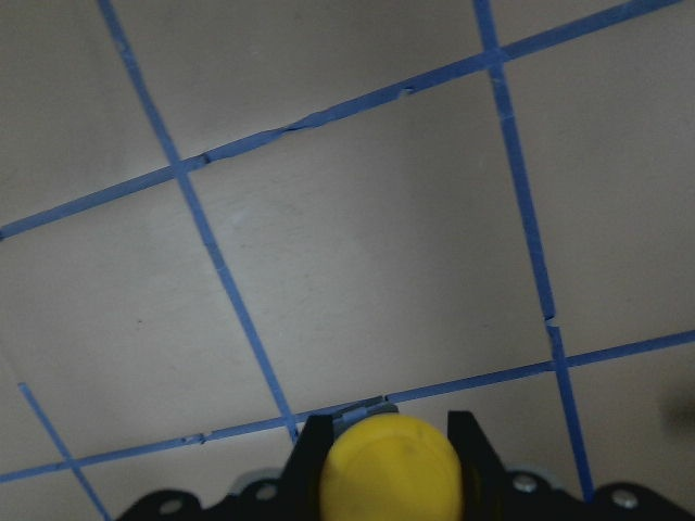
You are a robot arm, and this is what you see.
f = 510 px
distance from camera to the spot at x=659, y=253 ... 14 in
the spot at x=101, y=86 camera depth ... 14 in
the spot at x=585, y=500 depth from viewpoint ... 18 in
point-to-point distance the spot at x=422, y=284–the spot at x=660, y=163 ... 7 in
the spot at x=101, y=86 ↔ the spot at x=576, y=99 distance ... 13 in
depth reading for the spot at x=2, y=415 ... 20 in
